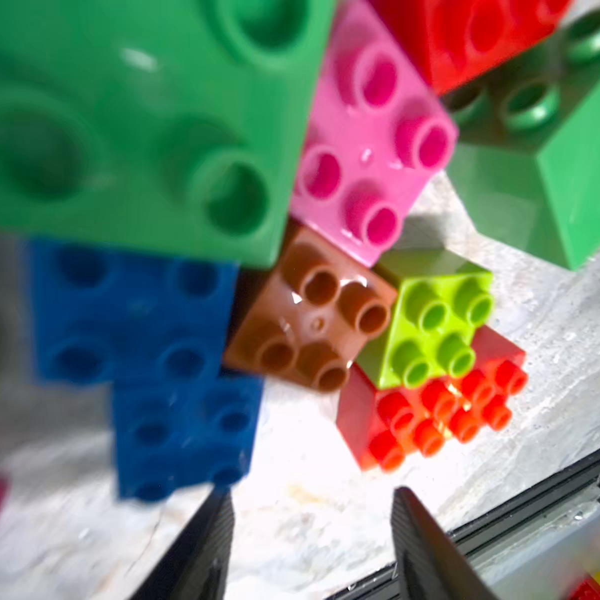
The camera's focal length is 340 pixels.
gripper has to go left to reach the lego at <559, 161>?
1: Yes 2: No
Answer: 2: No
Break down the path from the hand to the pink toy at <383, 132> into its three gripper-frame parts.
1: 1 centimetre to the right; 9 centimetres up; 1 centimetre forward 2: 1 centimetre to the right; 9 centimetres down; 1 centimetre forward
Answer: 1: 1 centimetre to the right; 9 centimetres up; 1 centimetre forward
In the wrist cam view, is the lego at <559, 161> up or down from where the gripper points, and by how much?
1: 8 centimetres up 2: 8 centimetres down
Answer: 1: 8 centimetres up
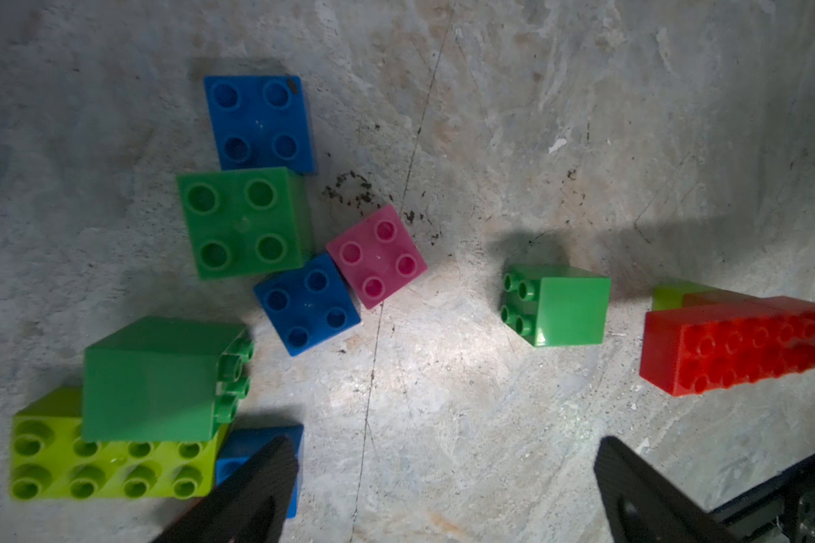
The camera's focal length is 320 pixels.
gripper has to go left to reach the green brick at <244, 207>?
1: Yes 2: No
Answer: 1: Yes
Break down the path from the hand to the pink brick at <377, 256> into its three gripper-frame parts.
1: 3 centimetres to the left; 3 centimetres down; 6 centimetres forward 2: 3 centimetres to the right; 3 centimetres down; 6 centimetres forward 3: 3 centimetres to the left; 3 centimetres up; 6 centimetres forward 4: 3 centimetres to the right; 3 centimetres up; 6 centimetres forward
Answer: 3: 3 centimetres to the left; 3 centimetres up; 6 centimetres forward
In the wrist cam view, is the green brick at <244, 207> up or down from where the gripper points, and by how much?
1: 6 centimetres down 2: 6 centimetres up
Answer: 2: 6 centimetres up
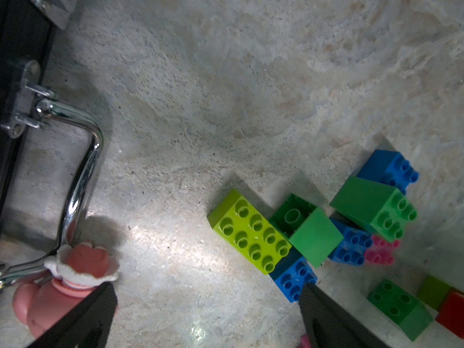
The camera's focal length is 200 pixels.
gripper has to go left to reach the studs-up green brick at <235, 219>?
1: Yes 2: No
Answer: 2: No
